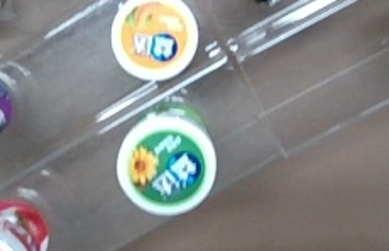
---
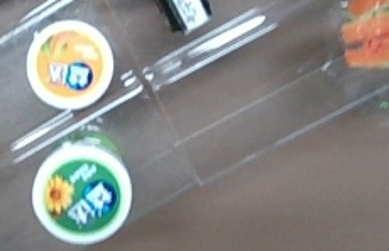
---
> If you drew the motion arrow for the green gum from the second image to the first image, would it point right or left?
Right.
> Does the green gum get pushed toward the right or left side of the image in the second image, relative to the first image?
Left.
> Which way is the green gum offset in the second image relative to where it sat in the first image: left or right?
Left.
